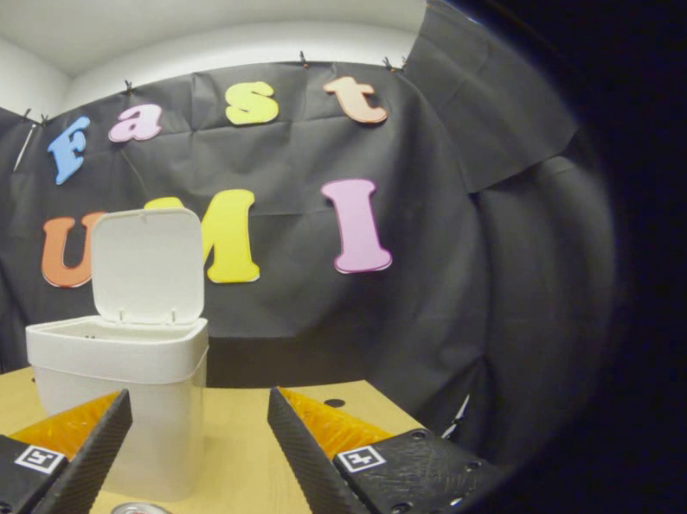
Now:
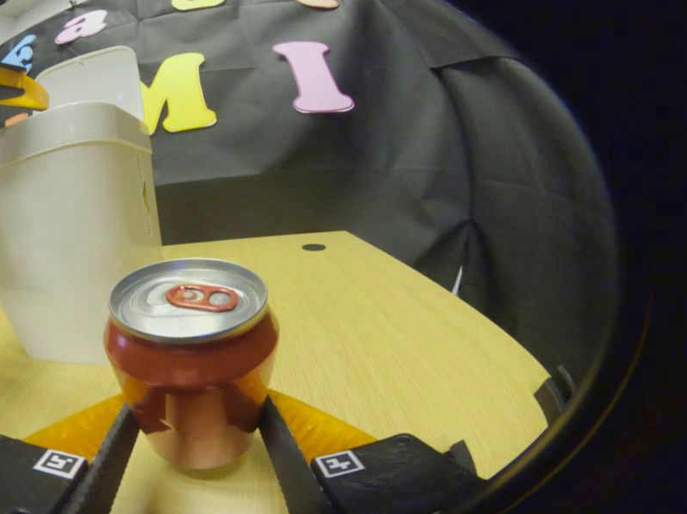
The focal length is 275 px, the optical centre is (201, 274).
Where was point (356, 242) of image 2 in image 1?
[371, 393]
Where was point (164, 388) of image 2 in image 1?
moved
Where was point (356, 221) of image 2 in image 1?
[376, 371]
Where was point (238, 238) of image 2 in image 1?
[266, 388]
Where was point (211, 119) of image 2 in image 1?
[254, 274]
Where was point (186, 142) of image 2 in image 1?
[229, 295]
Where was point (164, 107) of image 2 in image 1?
[211, 253]
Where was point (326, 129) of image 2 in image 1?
[362, 286]
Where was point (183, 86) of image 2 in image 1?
[231, 231]
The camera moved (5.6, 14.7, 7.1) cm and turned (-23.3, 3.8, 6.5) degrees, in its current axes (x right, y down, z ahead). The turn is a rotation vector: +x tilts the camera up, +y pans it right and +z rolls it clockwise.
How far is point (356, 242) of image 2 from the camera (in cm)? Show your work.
In image 1: (371, 393)
Lens distortion: too large to triangulate
Estimated depth ≈ 58.2 cm
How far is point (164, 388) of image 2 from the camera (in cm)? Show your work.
In image 1: it moved, so can't triangulate
Estimated depth ≈ 8.0 cm
